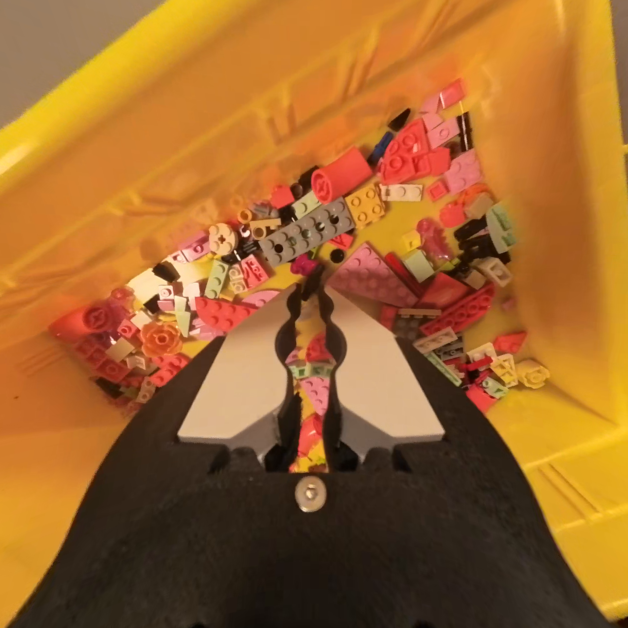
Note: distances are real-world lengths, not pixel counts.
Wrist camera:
Operator: I want to know how far the spot at pixel 599,416 is from the spot at pixel 375,164.
Robot: In the real scene, the spot at pixel 599,416 and the spot at pixel 375,164 are separated by 18.3 centimetres, point to point.
Operator: How far into the scene is the spot at pixel 210,359, counting from the camera?
Robot: The scene depth at the spot at pixel 210,359 is 8.6 centimetres.
Operator: Where along the depth axis is the spot at pixel 599,416, counting from the camera?
Robot: The distance between the lens and the spot at pixel 599,416 is 14.6 centimetres.
Operator: The spot at pixel 148,358 is how far from the camera?
Robot: The estimated depth of the spot at pixel 148,358 from the camera is 16.4 centimetres.
Operator: distance from the spot at pixel 622,316 to the spot at pixel 464,447?
Robot: The spot at pixel 622,316 and the spot at pixel 464,447 are 11.7 centimetres apart.
Operator: Which of the spot at pixel 375,164 and the spot at pixel 464,447 is at the front, depth-wise?
Robot: Looking at the spot at pixel 375,164 and the spot at pixel 464,447, what sits nearer the lens is the spot at pixel 464,447.
Operator: Depth reading at the spot at pixel 622,316?
Robot: The distance between the lens and the spot at pixel 622,316 is 11.5 centimetres.
Operator: From the camera's point of view, is the spot at pixel 320,276 more than 10 centimetres away?
Robot: yes
